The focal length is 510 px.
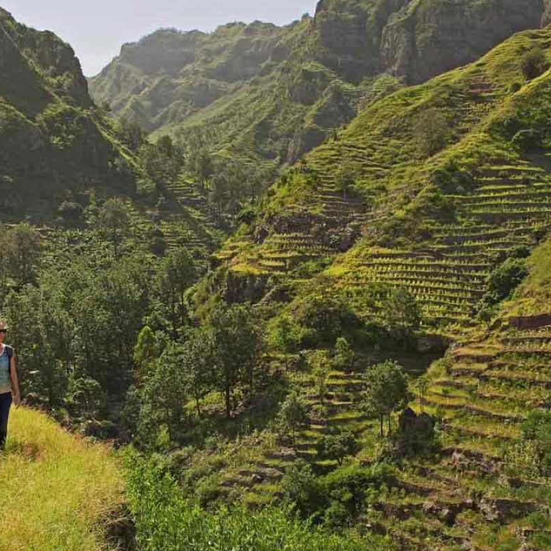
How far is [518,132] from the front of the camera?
7235 cm

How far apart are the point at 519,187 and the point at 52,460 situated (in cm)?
6401

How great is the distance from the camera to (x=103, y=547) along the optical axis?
25.4ft

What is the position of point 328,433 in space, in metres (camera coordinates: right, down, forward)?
(4.04, 12.16, 38.94)

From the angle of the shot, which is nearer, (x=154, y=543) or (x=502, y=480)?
(x=154, y=543)

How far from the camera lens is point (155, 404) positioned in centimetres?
4692

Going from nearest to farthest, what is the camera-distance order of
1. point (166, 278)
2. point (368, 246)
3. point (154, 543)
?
point (154, 543) → point (368, 246) → point (166, 278)

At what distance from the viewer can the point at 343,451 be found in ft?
121

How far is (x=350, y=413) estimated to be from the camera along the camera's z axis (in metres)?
40.6

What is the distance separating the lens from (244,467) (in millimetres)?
37723

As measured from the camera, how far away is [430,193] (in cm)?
6469

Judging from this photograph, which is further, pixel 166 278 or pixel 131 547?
pixel 166 278

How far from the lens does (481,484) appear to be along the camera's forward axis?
29.8 meters

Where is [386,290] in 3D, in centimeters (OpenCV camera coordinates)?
(1114, 157, 5159)

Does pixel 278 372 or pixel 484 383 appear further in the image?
pixel 278 372

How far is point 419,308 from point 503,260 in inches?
453

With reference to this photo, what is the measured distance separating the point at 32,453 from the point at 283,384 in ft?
120

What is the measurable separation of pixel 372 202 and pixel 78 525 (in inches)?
2686

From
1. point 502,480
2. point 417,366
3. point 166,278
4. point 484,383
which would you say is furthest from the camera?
point 166,278

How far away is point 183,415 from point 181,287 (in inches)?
1098

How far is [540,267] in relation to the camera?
4582 centimetres

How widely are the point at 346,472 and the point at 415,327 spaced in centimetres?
1716

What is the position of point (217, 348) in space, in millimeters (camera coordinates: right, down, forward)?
(-5412, 6838, 46965)
